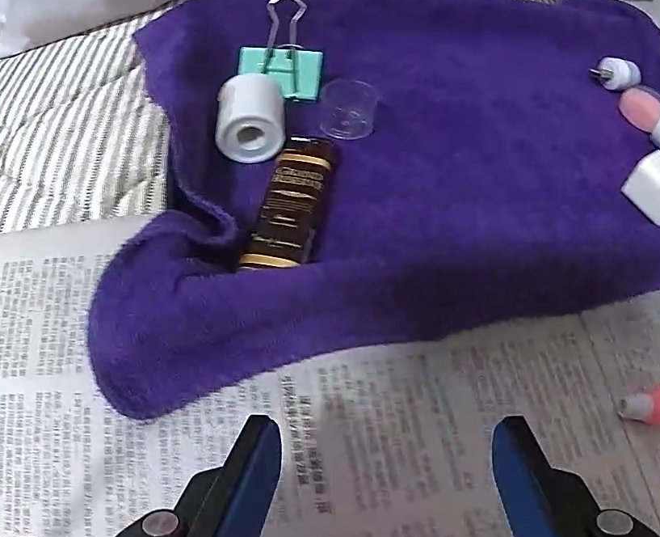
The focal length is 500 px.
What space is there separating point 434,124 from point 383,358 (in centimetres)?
13.2

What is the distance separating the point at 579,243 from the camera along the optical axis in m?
0.159

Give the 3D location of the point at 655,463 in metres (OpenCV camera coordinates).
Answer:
(0.122, 0.073, 0.147)

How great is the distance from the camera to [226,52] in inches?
9.95

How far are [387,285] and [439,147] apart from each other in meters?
0.109

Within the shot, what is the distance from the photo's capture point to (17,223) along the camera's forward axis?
0.664 ft

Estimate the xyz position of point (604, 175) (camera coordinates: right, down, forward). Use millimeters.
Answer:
(145, -52, 233)

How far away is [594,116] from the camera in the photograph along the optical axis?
0.872 ft

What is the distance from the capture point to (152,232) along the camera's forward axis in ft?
0.486

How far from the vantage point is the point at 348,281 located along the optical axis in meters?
0.148

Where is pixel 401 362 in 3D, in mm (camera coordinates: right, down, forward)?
(25, 33, 172)

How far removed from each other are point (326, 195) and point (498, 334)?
0.298 ft

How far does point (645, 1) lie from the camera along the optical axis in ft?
0.944

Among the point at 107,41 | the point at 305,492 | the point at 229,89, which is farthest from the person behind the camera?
the point at 107,41

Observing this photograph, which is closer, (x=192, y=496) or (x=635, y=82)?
(x=192, y=496)

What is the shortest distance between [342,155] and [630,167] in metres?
0.163

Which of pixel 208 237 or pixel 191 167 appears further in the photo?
pixel 191 167

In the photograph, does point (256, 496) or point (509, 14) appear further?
point (509, 14)

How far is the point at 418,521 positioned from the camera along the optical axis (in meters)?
0.138

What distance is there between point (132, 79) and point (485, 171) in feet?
0.683

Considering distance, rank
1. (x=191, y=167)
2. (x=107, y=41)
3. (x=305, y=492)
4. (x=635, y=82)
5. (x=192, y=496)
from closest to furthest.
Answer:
(x=192, y=496), (x=305, y=492), (x=191, y=167), (x=635, y=82), (x=107, y=41)

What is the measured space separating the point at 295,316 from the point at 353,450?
47 mm

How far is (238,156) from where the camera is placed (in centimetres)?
21.5
